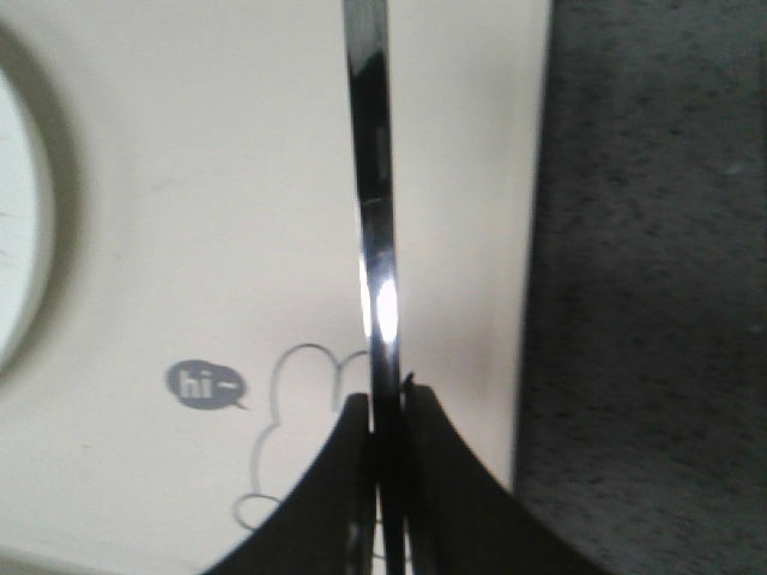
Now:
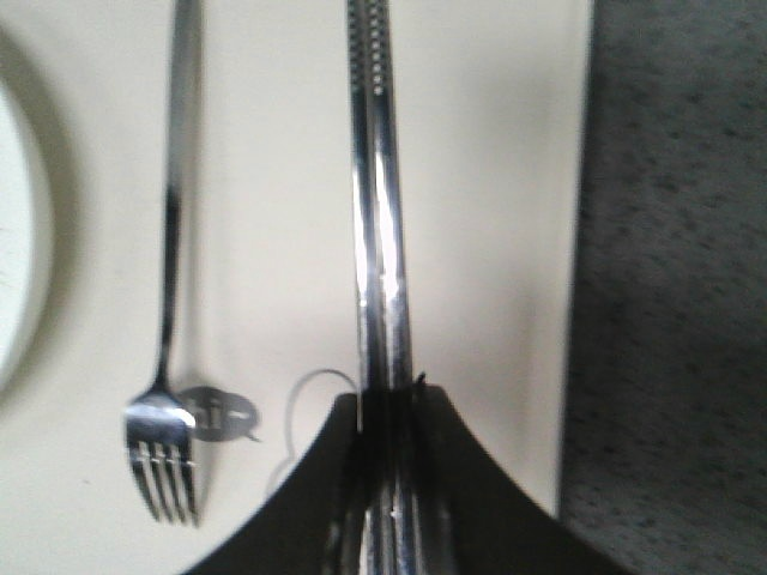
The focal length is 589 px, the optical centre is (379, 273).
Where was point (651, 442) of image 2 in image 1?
[600, 408]
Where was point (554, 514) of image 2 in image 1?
[512, 473]
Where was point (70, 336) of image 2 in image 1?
[70, 313]
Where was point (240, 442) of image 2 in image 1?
[228, 410]
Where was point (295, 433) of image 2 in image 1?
[279, 401]
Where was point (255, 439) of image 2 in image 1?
[243, 407]
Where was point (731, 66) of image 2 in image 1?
[676, 71]
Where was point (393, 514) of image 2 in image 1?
moved
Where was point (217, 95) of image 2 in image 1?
[209, 90]
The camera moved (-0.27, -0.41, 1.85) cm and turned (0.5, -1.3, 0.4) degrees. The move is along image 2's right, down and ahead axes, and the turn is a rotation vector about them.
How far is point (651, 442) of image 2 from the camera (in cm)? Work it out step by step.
Match in image 1: (600, 408)
Lens distortion: small
Without the rotation = (600, 408) rotated by (-0.5, 1.3, -0.4) degrees = (617, 413)
Parallax in x = 617 − 651 = -34 px
Pixels from centre = 617 − 379 = 238 px
Depth = (focal length × move right − pixels from centre × move ahead) ÷ parallax = (589 × (-0.27) − 238 × 1.85) ÷ (-34) = (-159.03 − 440.3) ÷ (-34) = -599.33 ÷ (-34) = 17.6 cm
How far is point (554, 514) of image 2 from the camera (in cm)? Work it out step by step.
Match in image 1: (512, 473)
Lens distortion: small
Without the rotation = (512, 473) rotated by (-0.5, 1.3, -0.4) degrees = (528, 479)
Parallax in y = 479 − 514 = -35 px
Pixels from centre = 479 − 273 = 206 px
Depth = (focal length × move down − pixels from centre × move ahead) ÷ parallax = (589 × (-0.41) − 206 × 1.85) ÷ (-35) = (-241.49 − 381.1) ÷ (-35) = -622.59 ÷ (-35) = 17.8 cm
